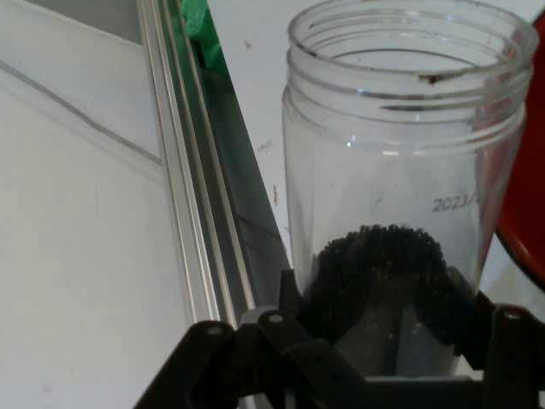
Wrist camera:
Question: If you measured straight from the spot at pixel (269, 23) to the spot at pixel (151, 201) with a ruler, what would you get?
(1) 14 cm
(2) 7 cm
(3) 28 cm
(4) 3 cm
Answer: 3

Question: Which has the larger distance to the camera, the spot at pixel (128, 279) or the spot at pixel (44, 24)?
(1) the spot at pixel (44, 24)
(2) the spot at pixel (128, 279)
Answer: 1

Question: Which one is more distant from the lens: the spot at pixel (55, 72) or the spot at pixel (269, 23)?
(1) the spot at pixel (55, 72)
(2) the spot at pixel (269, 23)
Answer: 1

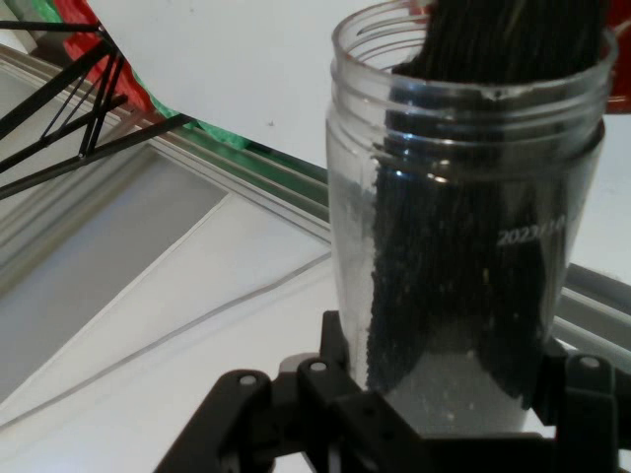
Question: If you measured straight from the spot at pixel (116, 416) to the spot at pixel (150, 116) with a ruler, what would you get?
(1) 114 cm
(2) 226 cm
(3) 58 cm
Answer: 3

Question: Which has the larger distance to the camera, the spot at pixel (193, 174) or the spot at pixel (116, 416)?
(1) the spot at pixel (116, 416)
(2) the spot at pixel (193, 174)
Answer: 2

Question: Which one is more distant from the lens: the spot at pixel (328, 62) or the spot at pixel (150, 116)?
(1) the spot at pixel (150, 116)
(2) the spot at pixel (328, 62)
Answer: 1

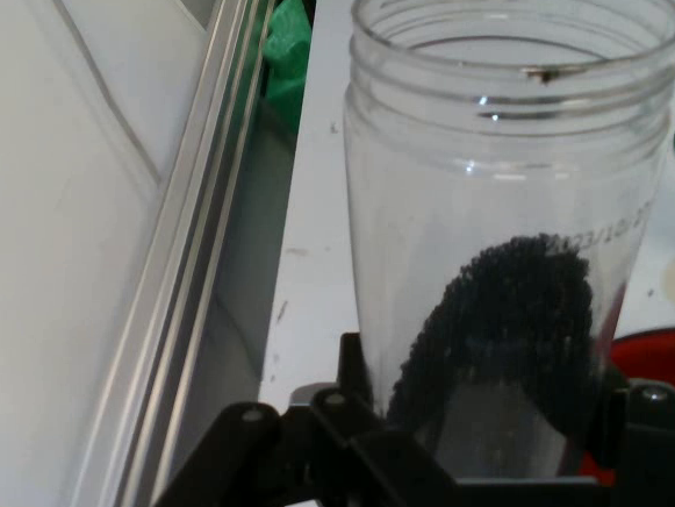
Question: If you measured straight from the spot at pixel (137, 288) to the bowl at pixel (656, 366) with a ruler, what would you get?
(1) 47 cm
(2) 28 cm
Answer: 1

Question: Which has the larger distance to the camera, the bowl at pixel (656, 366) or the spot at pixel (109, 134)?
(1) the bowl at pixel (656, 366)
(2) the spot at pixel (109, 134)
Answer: 2

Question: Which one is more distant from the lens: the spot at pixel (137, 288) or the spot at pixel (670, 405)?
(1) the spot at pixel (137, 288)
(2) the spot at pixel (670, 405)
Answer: 1

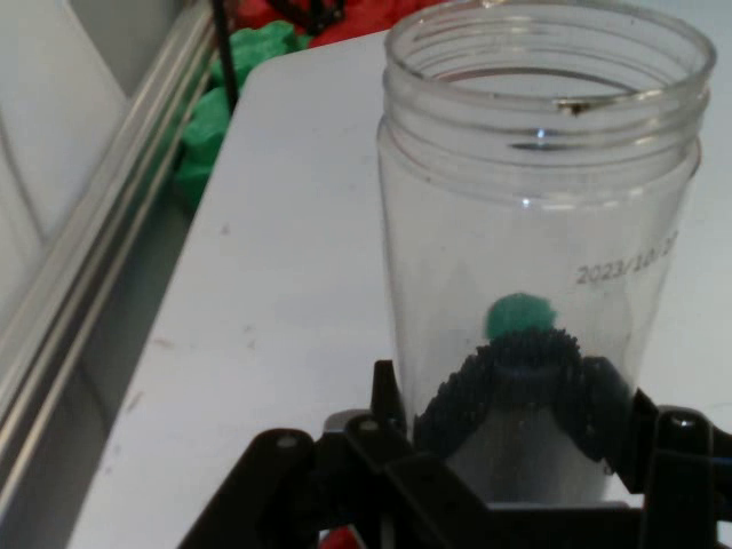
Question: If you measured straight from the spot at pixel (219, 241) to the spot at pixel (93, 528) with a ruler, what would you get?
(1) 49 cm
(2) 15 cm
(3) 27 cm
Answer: 3

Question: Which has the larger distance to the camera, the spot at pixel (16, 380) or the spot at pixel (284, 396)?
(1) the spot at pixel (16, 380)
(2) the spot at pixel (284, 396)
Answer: 1

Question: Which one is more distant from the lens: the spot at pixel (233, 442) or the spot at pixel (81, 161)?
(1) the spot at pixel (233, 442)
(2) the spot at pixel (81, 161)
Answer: 2

